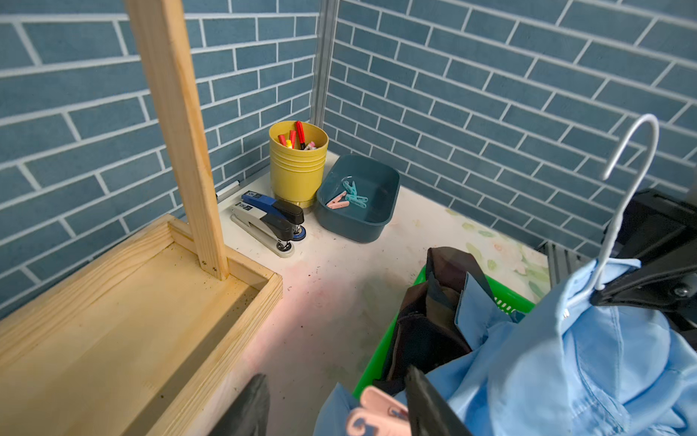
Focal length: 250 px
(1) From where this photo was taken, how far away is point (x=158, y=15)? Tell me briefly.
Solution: 18.4 centimetres, roughly.
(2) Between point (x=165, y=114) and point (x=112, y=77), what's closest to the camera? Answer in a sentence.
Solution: That's point (x=165, y=114).
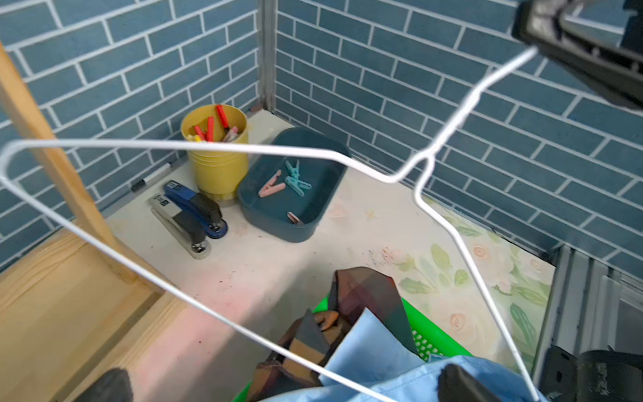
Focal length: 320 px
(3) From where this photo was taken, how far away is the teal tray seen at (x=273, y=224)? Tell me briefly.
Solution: 55.5 centimetres, roughly.
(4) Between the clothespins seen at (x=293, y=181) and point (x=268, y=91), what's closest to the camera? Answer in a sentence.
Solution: That's the clothespins seen at (x=293, y=181).
